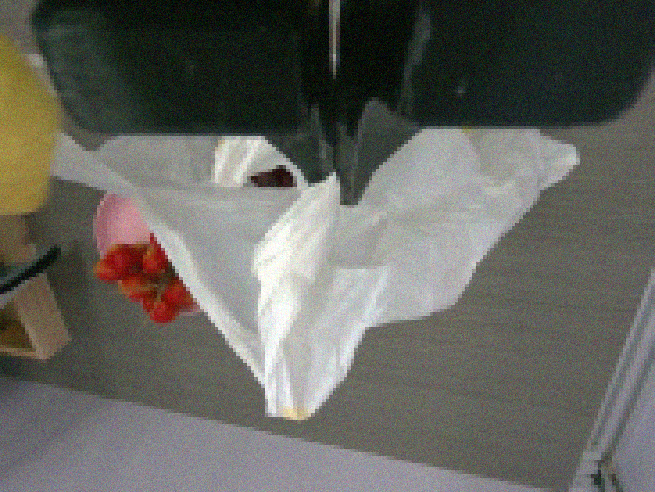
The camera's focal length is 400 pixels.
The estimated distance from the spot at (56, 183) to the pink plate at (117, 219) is 10.8 cm.
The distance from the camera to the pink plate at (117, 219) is 55.4 cm.
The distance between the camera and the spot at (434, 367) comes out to 53.6 cm.
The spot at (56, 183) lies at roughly 56.6 cm from the camera.
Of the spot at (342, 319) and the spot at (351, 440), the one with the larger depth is the spot at (351, 440).
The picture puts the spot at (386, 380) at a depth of 56.6 cm.
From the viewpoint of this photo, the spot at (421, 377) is 54.9 cm away.
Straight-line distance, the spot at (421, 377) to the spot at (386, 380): 4.9 cm.
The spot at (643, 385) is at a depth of 50.3 cm.
